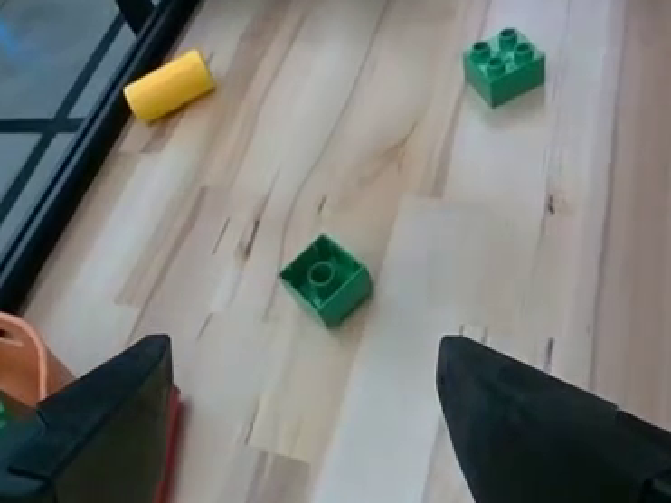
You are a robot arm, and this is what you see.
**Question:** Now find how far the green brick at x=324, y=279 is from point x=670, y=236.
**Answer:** Straight line: 15.3 centimeters.

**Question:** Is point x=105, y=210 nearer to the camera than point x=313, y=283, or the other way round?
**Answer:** Looks like point x=313, y=283.

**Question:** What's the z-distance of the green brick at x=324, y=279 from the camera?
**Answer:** Close to 29.3 centimeters.

